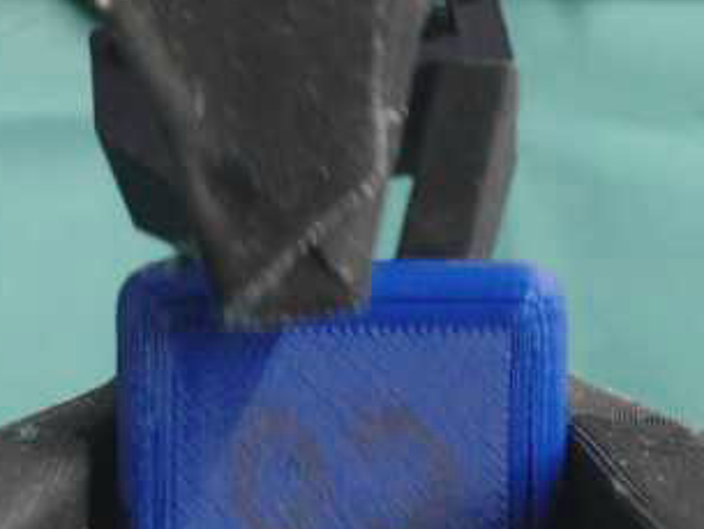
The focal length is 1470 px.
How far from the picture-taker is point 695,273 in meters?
0.57

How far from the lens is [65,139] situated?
0.59 metres

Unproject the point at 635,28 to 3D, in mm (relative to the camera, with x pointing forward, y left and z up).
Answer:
(653, -124, 102)

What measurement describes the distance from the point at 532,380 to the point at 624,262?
17.25 inches

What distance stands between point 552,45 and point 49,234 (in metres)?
0.23

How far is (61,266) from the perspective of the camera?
55.4cm

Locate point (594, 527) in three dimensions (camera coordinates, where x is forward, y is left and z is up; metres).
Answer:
(0.135, -0.022, -0.024)

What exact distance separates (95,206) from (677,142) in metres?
0.24

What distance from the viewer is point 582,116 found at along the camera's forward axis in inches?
24.33

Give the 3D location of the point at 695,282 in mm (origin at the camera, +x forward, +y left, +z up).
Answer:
(566, -131, -7)

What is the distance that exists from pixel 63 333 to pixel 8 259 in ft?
0.14

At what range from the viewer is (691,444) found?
0.449ft

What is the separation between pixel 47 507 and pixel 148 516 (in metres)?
0.02

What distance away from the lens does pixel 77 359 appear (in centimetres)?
52.8

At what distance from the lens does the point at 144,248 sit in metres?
0.56

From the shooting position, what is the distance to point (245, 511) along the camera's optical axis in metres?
0.14

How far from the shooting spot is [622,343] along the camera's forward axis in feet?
1.79
